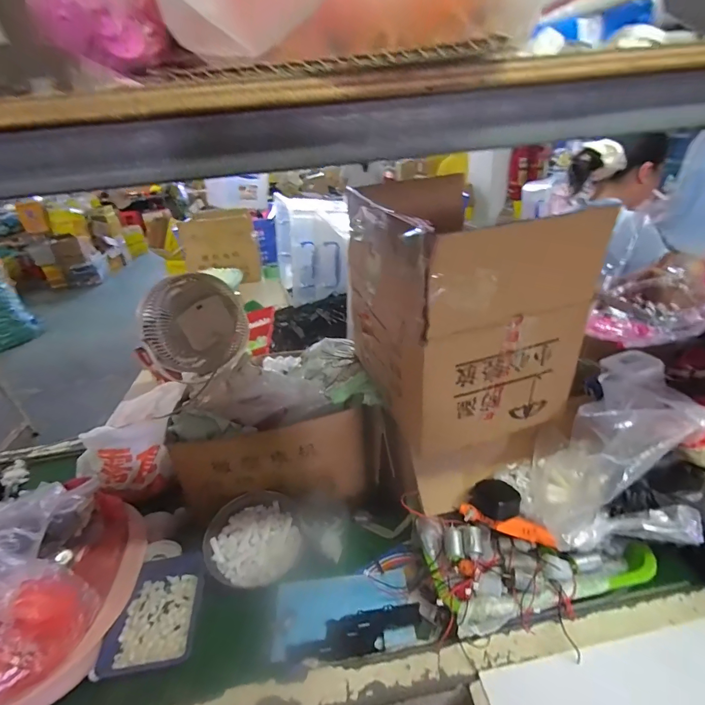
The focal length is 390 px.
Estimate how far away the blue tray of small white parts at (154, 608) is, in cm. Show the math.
Endpoints: (199, 552), (89, 678)
Actual size: about 21.6 cm
Size in the image = sqrt((199 - 89)^2 + (678 - 552)^2) = 167 px
Distance from the camera = focal length * actual size / size in the image = 390 * 21.6 / 167 = 50.4 cm
